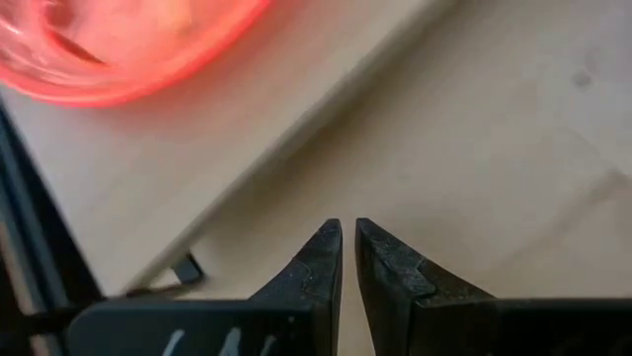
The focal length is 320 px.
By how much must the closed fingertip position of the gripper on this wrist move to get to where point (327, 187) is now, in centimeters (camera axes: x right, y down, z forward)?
(-0.6, -1.6, 3.4)

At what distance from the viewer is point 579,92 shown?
4.66 inches

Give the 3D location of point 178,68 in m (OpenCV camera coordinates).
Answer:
(-0.064, -0.051, 0.145)

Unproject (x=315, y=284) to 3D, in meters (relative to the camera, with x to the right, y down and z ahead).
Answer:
(-0.001, 0.020, 0.064)

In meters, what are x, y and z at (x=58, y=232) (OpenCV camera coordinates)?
(-0.143, 0.029, 0.175)

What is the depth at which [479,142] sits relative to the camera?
12.4 cm

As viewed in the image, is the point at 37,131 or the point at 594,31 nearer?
the point at 594,31

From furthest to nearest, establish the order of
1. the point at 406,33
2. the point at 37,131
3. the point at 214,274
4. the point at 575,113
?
the point at 37,131 > the point at 214,274 > the point at 406,33 > the point at 575,113

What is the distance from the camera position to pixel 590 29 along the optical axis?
4.76 inches

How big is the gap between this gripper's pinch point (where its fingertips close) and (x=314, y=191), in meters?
0.04

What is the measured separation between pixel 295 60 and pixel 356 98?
0.129 ft

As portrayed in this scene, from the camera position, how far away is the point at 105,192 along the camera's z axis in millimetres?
174

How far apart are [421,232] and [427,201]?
13 mm

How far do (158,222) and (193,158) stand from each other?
0.04 m

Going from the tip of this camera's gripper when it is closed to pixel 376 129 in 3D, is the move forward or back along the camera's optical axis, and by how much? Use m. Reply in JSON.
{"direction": "forward", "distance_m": 0.027}

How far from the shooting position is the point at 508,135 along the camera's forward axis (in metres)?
0.12

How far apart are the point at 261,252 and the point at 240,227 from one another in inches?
0.68

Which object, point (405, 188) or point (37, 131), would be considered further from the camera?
point (37, 131)

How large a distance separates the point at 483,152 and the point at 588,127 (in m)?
0.04

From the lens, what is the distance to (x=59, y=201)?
0.18 meters

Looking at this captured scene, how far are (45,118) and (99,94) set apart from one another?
7.4 cm

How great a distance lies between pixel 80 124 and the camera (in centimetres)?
18.1

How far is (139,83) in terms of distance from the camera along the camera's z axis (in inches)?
5.68

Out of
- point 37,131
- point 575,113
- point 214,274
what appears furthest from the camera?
point 37,131

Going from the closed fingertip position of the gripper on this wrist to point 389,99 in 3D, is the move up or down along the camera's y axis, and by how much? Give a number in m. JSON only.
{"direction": "up", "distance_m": 0.054}

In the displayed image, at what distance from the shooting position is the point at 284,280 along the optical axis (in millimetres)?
65
